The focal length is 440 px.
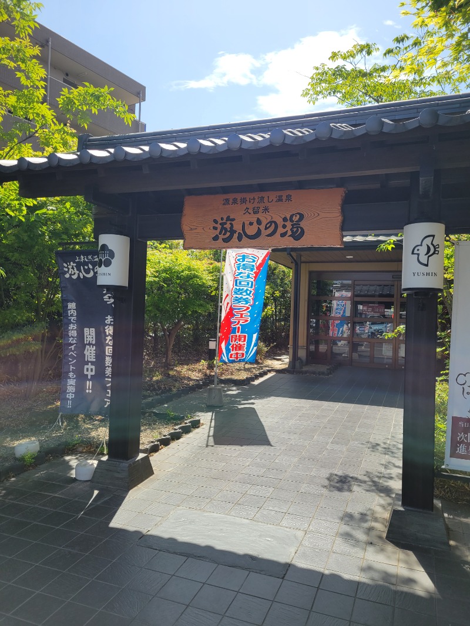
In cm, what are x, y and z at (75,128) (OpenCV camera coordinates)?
(-789, -914, 2192)

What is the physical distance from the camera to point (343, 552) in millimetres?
4250

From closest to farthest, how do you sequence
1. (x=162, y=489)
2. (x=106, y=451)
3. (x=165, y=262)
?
(x=162, y=489), (x=106, y=451), (x=165, y=262)

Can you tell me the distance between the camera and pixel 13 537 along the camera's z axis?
4.38 m

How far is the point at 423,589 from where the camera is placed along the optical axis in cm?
370

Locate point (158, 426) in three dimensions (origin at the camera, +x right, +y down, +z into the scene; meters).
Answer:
(-1.44, 2.14, 8.38)

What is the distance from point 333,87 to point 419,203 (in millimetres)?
11608

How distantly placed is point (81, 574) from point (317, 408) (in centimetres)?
710

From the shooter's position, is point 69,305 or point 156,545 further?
point 69,305

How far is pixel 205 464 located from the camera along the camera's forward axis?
21.4ft

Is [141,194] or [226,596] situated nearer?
[226,596]

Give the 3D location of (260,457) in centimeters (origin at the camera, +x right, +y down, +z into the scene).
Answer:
(40, 225, 688)

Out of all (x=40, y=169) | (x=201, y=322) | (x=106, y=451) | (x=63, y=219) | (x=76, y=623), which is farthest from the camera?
(x=201, y=322)

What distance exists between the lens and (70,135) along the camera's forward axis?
924 cm

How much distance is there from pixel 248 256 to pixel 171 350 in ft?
20.9

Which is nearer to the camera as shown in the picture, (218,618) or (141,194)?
(218,618)

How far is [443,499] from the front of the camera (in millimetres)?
5578

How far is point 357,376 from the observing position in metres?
14.4

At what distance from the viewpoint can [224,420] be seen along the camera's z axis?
29.5ft

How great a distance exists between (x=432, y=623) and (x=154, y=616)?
2079 millimetres

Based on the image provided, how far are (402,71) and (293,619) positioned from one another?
10.2m

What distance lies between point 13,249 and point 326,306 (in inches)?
442

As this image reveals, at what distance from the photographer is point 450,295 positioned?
7609 mm
